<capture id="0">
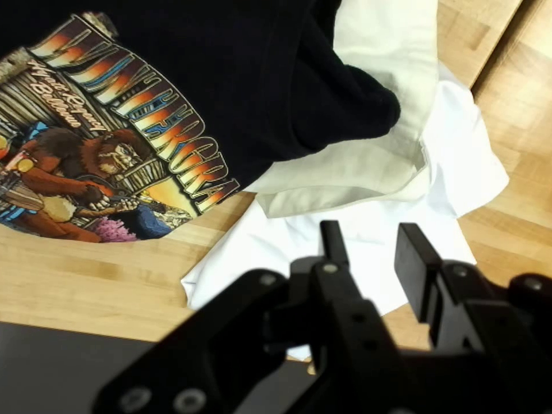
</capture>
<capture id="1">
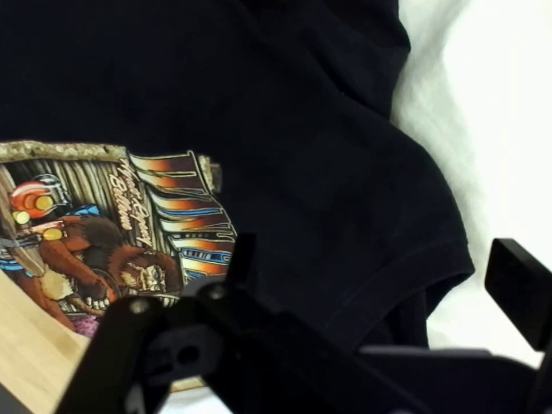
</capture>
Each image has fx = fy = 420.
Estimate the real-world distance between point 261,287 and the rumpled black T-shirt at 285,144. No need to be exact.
around 9cm
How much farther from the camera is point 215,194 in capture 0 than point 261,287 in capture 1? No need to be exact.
11cm
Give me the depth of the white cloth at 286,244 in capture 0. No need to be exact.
around 50cm
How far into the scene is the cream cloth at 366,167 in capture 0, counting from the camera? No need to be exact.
around 43cm
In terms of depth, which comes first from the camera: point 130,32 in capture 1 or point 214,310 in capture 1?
point 214,310 in capture 1
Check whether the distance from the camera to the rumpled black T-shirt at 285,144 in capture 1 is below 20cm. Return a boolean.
false
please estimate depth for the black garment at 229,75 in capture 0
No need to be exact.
around 31cm
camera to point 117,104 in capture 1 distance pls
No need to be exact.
around 25cm
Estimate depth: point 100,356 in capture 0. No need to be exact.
around 187cm
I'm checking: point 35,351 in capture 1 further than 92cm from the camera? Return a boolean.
false
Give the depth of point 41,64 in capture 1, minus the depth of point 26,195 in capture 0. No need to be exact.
-10cm
